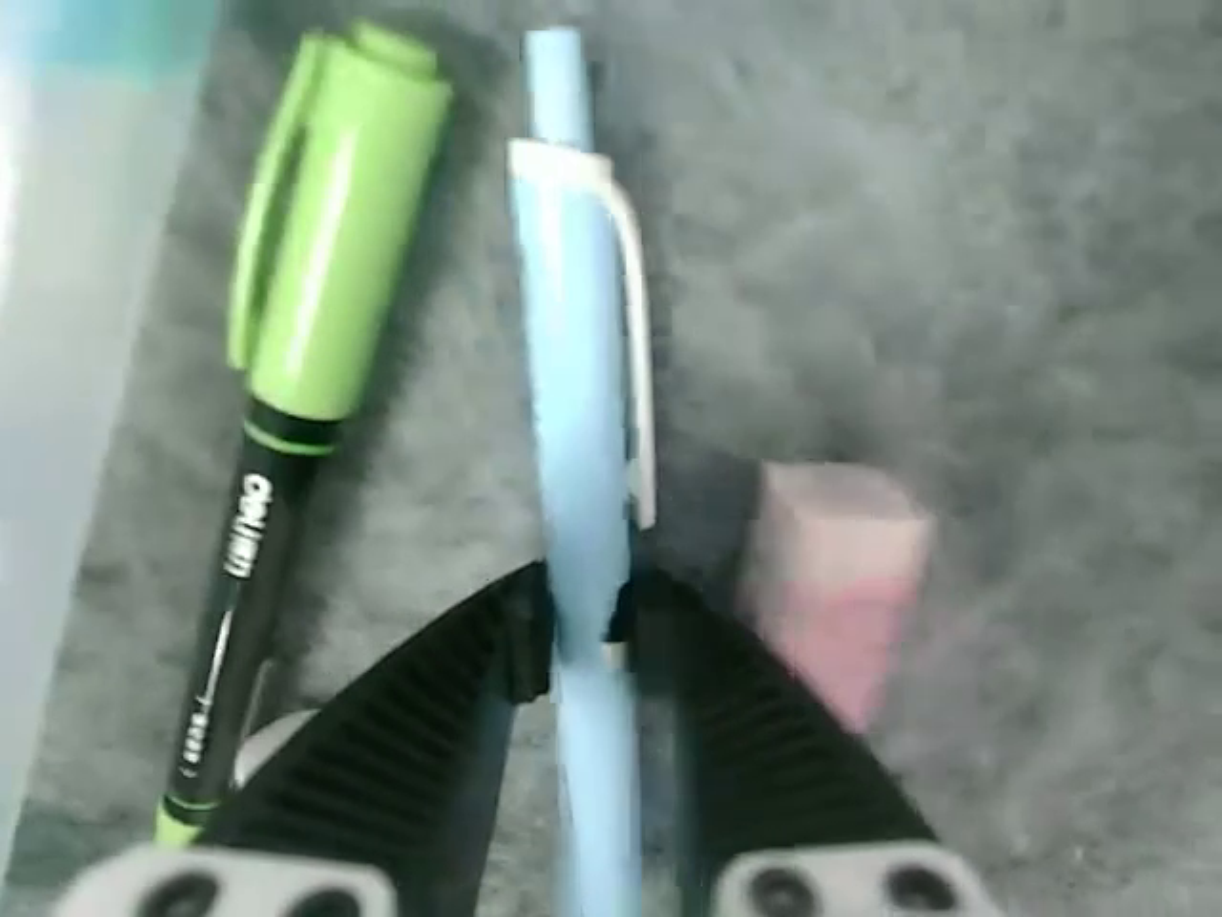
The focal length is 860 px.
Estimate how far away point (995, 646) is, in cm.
12.6
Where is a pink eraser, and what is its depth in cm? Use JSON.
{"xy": [831, 583], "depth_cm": 10.6}
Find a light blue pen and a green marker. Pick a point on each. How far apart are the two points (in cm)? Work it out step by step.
Light blue pen: pixel (575, 440), depth ~ 10.9 cm
Green marker: pixel (316, 287), depth ~ 9.4 cm
Gap across the image ~ 3.2 cm
Depth gap = 10.9 - 9.4 = 1.5 cm
Straight-line distance = sqrt(gap across the image**2 + depth gap**2) = sqrt(3.2**2 + 1.5**2) = 3.5 cm
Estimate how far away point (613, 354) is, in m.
0.106
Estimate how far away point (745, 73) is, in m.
0.095
